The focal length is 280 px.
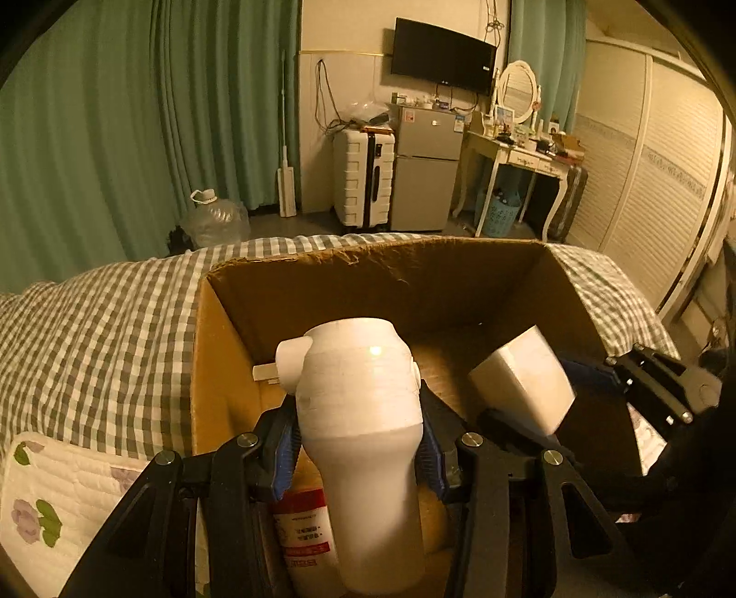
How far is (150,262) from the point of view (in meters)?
0.296

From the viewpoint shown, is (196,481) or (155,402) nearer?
(196,481)

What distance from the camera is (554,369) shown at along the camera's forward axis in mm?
122

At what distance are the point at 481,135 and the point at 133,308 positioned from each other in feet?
6.382

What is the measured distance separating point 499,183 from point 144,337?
2.231 m

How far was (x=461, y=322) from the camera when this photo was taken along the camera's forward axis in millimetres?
234

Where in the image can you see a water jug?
[214,221]

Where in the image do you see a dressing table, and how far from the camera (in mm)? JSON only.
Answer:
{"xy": [520, 152], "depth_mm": 1309}

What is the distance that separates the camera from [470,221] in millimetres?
1904

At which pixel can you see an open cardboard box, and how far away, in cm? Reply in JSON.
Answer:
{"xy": [368, 257], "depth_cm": 14.5}

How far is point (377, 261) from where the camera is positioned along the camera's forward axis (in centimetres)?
14.8

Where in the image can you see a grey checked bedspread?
[101, 331]

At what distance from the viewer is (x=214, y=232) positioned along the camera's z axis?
1.194 metres

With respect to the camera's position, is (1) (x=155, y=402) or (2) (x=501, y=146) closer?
(1) (x=155, y=402)

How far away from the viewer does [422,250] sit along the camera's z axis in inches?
5.95

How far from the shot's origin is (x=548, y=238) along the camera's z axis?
6.148 ft

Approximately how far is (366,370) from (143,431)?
19.9 centimetres

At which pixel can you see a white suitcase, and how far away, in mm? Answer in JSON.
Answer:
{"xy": [364, 179], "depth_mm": 1411}

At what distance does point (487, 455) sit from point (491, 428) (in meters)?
0.058

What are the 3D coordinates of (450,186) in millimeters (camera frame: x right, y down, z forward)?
(572, -787, 1552)

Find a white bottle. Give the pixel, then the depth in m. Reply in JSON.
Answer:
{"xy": [359, 391], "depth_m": 0.082}

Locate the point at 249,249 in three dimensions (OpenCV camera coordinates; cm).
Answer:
(-12.4, -7.6, 30.5)
